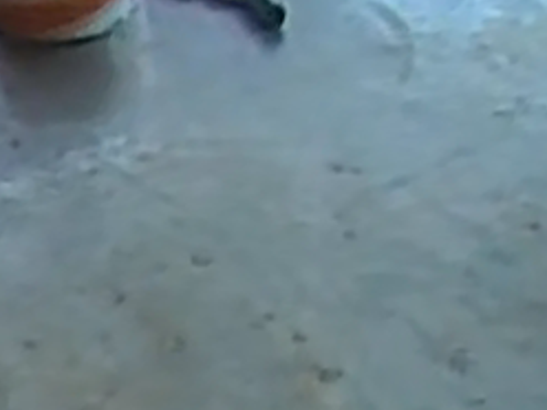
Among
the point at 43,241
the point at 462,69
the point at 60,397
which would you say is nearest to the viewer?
the point at 60,397

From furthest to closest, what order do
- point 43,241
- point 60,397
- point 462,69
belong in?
point 462,69
point 43,241
point 60,397

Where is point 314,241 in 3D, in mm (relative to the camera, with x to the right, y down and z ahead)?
(18, 16, 706)

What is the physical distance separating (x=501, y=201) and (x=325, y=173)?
84mm

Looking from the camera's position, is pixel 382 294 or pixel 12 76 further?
pixel 12 76

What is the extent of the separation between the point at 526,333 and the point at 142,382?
0.162 meters

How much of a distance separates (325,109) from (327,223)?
8.0 centimetres

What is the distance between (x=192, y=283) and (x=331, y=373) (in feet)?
0.258

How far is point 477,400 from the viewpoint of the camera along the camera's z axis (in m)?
0.632

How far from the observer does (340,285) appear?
679mm

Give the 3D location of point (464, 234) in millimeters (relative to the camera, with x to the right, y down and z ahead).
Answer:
(85, 13, 699)

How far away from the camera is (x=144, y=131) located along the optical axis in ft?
2.512

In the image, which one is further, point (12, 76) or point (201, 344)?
point (12, 76)

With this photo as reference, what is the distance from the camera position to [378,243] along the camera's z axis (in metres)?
0.701

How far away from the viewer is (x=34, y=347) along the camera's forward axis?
650 mm

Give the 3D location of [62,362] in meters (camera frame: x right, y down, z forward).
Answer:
(-0.086, 0.064, 0.641)

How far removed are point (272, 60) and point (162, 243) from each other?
150mm

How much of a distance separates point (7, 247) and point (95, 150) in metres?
0.074

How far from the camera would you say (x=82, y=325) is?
659 millimetres

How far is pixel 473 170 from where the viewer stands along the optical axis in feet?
2.415

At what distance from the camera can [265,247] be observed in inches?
27.65

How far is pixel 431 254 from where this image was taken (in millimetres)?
692
